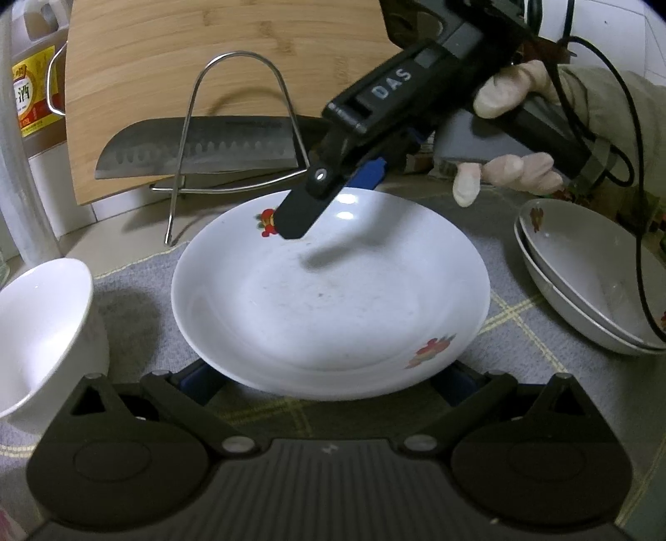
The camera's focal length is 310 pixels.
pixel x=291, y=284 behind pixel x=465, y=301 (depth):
4 centimeters
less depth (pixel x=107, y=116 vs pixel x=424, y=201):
Pixel x=107, y=116
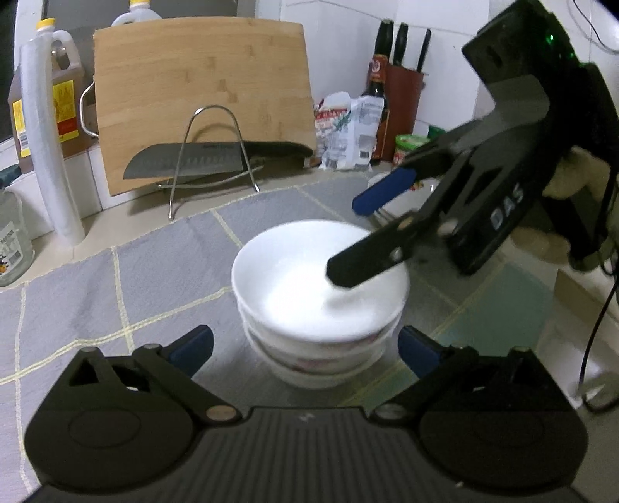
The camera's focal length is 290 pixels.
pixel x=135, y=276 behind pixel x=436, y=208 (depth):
18 centimeters
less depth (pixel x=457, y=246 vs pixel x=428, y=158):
Pixel x=457, y=246
